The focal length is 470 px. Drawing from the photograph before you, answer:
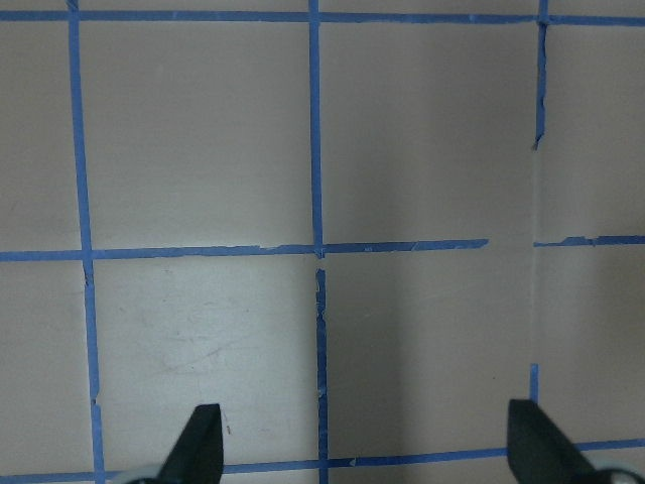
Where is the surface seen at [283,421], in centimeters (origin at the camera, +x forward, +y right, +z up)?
(51.4, -4.6, -19.6)

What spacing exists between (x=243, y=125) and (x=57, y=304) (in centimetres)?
26.8

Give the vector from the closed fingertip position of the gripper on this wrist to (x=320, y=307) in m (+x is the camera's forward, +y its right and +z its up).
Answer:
(0.347, -0.017, -0.011)

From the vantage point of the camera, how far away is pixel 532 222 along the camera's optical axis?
0.52 m

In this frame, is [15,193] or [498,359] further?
[498,359]

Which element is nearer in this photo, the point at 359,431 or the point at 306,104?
the point at 306,104

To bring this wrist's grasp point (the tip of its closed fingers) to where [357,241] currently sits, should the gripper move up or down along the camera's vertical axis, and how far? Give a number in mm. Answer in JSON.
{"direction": "up", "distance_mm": 60}

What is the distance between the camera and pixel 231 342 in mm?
503

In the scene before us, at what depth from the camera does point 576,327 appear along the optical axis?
0.53m

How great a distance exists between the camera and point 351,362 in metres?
0.51

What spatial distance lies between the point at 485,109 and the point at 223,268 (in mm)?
329

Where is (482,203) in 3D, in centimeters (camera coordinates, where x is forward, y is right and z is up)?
(51.2, 17.2, 4.5)

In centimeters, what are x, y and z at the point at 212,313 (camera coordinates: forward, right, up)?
(49.9, -12.1, -7.4)

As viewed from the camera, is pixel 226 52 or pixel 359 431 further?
pixel 359 431

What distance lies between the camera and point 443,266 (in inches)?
20.24

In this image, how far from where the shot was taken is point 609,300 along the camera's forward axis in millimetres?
532

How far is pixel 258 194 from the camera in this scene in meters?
0.49

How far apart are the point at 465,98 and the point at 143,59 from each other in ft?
1.10

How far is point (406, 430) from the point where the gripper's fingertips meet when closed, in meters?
0.40

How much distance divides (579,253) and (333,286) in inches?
11.04

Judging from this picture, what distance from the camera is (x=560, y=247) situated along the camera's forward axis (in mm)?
522

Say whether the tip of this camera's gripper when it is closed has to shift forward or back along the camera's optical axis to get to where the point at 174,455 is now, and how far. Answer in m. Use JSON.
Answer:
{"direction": "back", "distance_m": 0.045}

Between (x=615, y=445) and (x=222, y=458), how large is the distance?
57.1cm

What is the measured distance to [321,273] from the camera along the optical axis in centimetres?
50.5

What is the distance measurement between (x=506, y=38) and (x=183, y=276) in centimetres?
42.7
